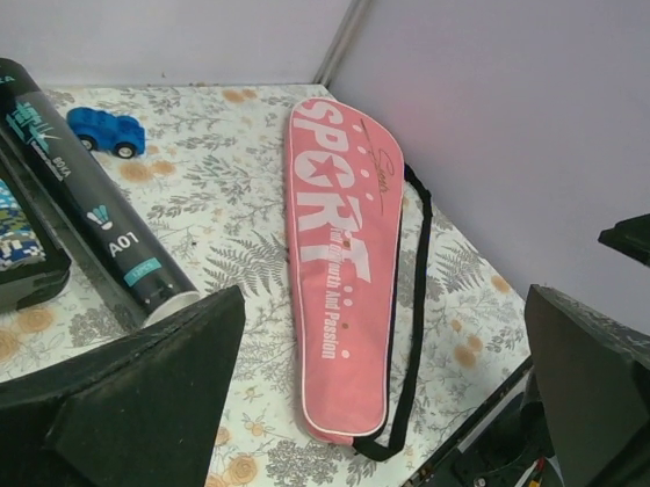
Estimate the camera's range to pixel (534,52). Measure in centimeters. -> ~78 cm
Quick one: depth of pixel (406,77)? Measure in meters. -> ~0.97 m
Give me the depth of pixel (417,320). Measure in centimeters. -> ~73 cm
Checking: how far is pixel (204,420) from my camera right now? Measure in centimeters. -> ~12 cm
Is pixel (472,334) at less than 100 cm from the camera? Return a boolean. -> true
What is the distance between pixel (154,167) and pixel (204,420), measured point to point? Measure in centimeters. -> ~66 cm
